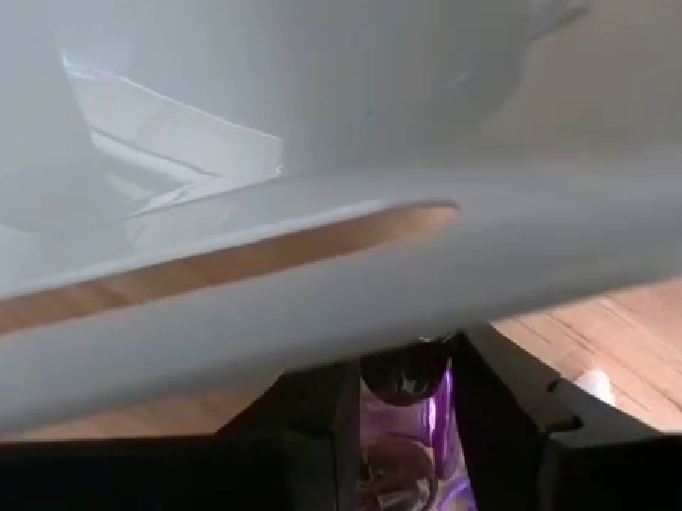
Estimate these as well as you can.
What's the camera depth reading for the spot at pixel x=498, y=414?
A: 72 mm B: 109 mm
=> A
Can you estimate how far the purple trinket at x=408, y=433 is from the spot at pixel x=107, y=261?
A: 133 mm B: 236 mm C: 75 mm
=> C
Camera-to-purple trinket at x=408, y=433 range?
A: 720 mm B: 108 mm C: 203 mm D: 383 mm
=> B
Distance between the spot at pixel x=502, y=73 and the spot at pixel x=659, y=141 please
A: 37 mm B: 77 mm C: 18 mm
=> A
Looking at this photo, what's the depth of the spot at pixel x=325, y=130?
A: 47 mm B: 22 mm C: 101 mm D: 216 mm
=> C
